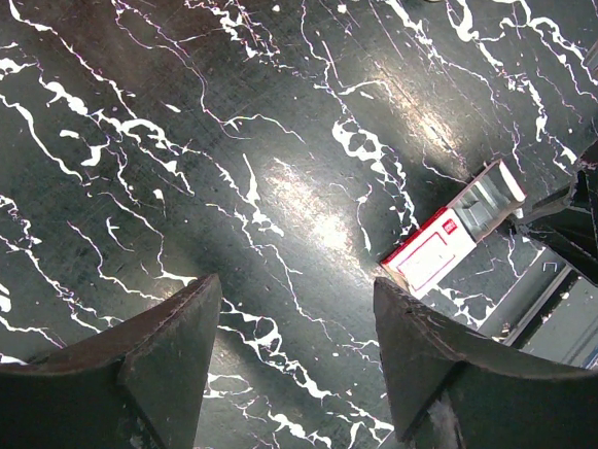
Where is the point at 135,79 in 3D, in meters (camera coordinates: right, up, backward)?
(-0.110, 0.097, -0.271)

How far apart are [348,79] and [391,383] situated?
239mm

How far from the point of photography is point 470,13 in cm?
31.7

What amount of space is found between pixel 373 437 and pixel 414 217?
7.03 inches

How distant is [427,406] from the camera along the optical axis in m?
0.087

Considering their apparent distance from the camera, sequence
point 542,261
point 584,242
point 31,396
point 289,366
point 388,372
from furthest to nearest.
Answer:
point 542,261, point 289,366, point 584,242, point 388,372, point 31,396

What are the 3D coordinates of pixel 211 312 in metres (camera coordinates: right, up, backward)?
(-0.030, -0.031, -0.138)

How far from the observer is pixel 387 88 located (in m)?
0.306

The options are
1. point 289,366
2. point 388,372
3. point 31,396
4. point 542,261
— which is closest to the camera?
point 31,396

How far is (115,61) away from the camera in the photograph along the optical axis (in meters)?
0.268

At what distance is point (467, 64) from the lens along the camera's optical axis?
0.319 metres

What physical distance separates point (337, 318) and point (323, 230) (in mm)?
69

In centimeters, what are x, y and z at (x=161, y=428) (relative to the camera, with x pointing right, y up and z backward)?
(-3.1, -4.6, -8.9)

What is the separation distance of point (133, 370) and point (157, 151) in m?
0.226

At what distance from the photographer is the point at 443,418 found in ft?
0.255

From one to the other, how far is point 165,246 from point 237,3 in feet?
0.581

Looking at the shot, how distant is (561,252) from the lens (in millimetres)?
278

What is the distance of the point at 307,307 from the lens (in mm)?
301

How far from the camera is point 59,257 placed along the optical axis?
0.266 metres

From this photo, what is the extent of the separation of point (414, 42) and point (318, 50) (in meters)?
0.077

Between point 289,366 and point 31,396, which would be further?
point 289,366

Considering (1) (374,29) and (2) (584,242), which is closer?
(2) (584,242)

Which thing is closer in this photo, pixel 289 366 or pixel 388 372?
pixel 388 372
